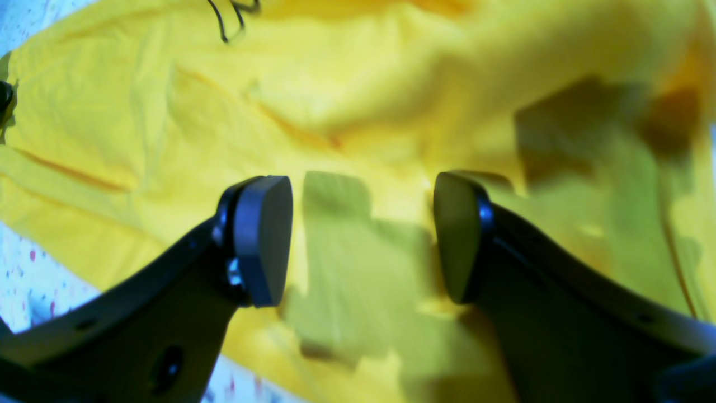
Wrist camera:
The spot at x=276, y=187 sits 0.094 m from the camera.
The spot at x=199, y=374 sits 0.074 m from the camera.
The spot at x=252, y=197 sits 0.084 m from the camera.
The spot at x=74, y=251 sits 0.207 m from the camera.
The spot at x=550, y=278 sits 0.062 m from the camera.
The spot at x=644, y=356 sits 0.045 m from the camera.
